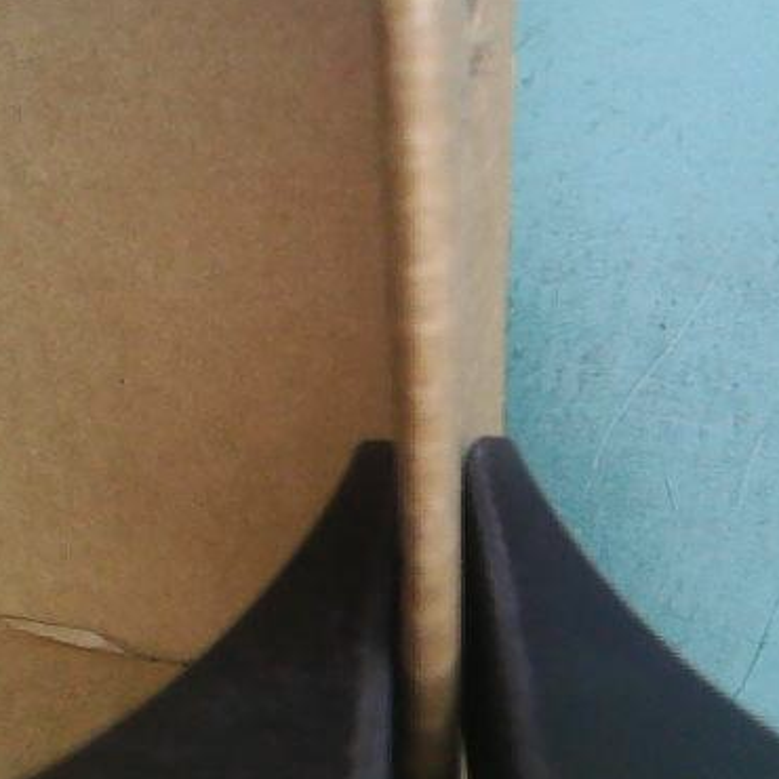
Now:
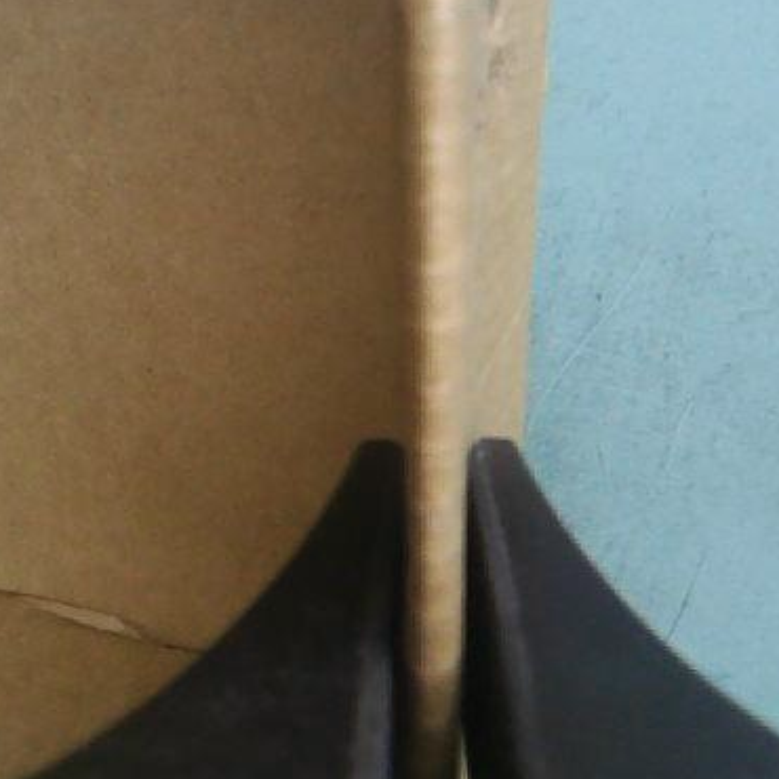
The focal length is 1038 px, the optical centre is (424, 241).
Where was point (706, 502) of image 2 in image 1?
out of view
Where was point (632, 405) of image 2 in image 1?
[700, 437]
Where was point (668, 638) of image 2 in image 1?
[745, 681]
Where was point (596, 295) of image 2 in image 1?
[659, 324]
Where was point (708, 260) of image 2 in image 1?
[776, 284]
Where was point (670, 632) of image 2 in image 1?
[747, 674]
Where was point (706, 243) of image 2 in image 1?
[774, 266]
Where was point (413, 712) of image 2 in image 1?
on the gripper
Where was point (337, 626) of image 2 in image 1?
on the gripper
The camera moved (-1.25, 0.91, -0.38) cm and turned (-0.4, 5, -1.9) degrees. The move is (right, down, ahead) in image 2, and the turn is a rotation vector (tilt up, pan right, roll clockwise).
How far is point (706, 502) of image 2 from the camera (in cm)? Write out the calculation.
Match in image 1: out of view, so can't triangulate
Depth by eye: about 35.8 cm
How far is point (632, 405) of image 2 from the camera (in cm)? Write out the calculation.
Match in image 1: (700, 437)
Lens distortion: small
Corrected for the turn = (700, 437) rotated by (0.4, -5, 1.9) degrees = (598, 433)
Parallax in x = 598 - 632 = -34 px
Pixels from centre = 598 - 424 = 174 px
Depth = (focal length * move right - pixels from centre * move ahead) / parallax = (1038 * (-1.25) - 174 * (-0.38)) / (-34) = (-1297.5 - (-66.12)) / (-34) = -1231.38 / (-34) = 36.2 cm
